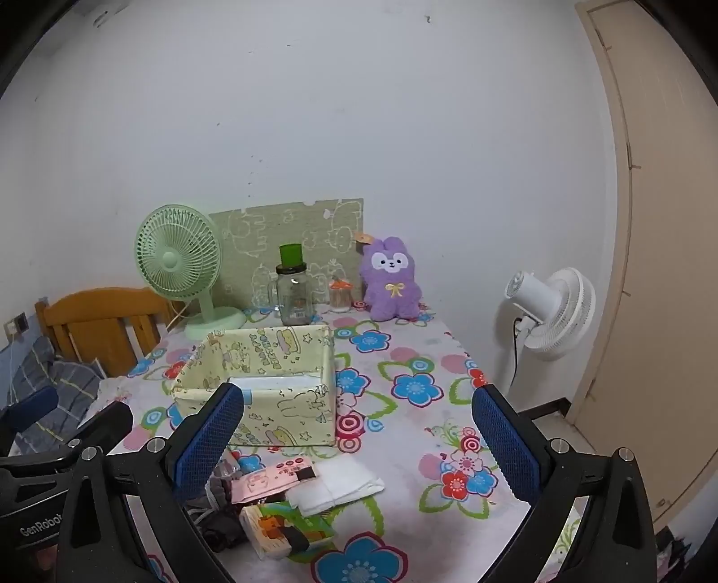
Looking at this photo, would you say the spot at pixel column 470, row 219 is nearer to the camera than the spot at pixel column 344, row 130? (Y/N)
N
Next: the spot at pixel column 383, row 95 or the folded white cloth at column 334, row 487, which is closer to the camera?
the folded white cloth at column 334, row 487
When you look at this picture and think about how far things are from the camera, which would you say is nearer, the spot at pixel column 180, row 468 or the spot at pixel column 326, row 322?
the spot at pixel column 180, row 468
